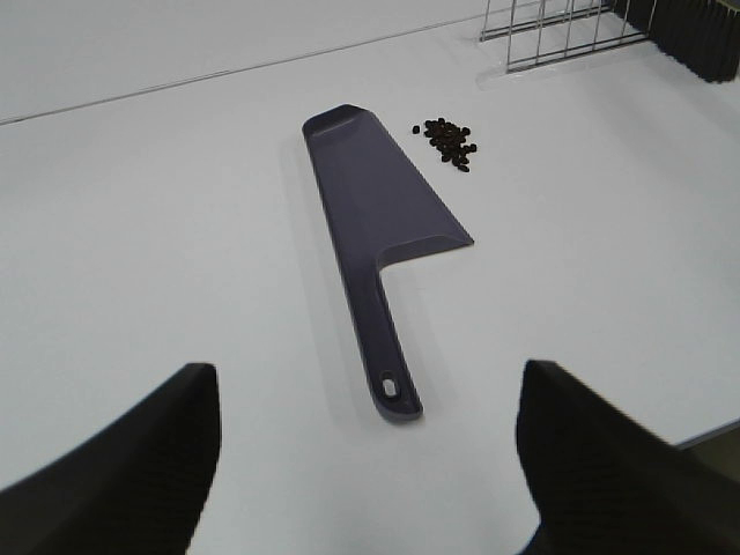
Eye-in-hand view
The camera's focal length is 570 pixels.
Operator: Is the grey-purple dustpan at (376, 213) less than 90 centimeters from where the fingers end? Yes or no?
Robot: yes
